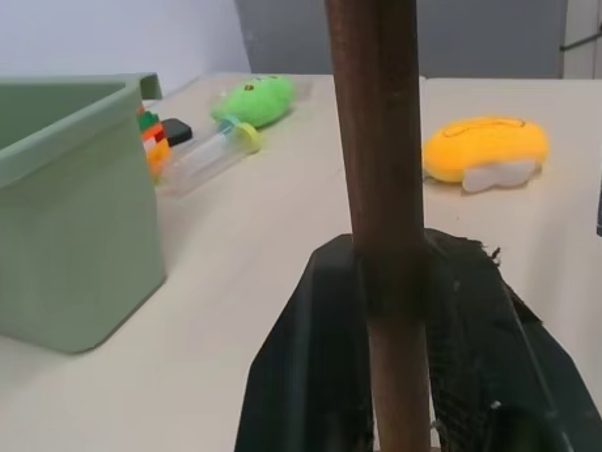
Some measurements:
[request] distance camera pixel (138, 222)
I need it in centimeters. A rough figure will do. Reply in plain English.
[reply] In camera coordinates, pixel (138, 222) has a depth of 35 cm.
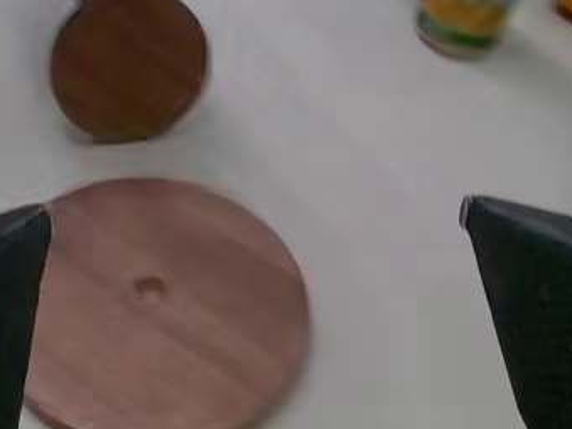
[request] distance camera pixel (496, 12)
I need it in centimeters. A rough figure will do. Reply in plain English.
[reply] In camera coordinates, pixel (496, 12) has a depth of 50 cm.
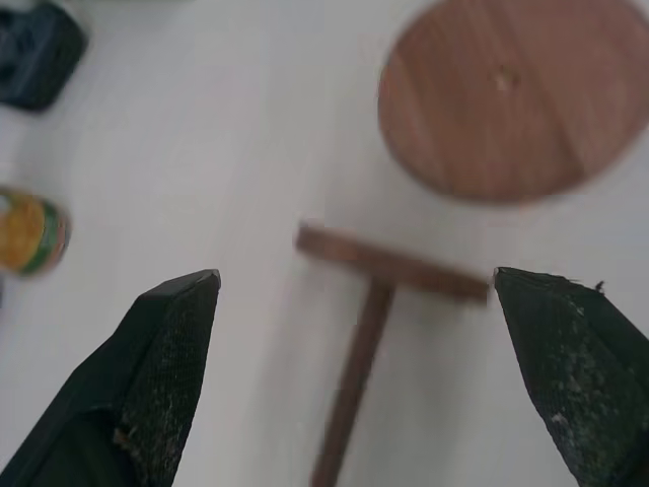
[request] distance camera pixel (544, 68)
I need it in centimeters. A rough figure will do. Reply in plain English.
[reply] In camera coordinates, pixel (544, 68) has a depth of 21 cm.
